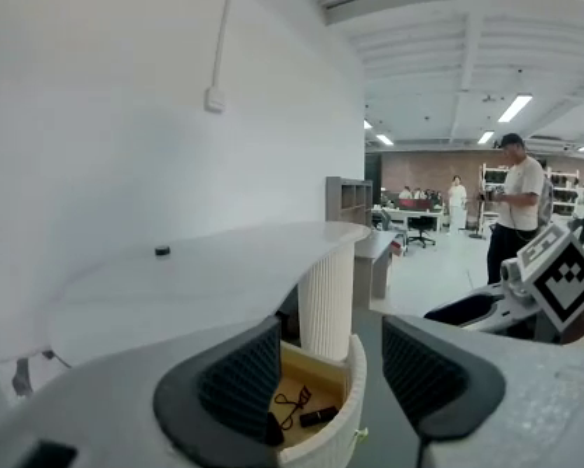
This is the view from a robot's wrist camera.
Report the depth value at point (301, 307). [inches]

around 42.8in

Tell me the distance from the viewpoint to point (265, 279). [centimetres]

around 49.6cm

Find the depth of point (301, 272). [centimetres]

around 52.5cm

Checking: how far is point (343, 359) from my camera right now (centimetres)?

around 110.3cm

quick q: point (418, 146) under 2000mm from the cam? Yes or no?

no

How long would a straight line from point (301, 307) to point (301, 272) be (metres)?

around 0.632m

